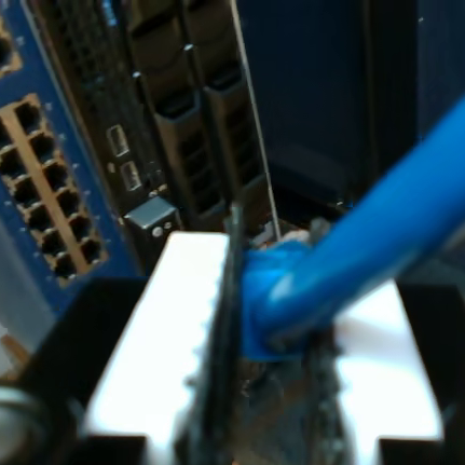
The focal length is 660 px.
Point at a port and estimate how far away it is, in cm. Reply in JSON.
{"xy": [114, 134], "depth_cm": 28.1}
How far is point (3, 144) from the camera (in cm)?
25.7
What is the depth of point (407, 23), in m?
0.397
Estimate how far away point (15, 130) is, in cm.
25.8
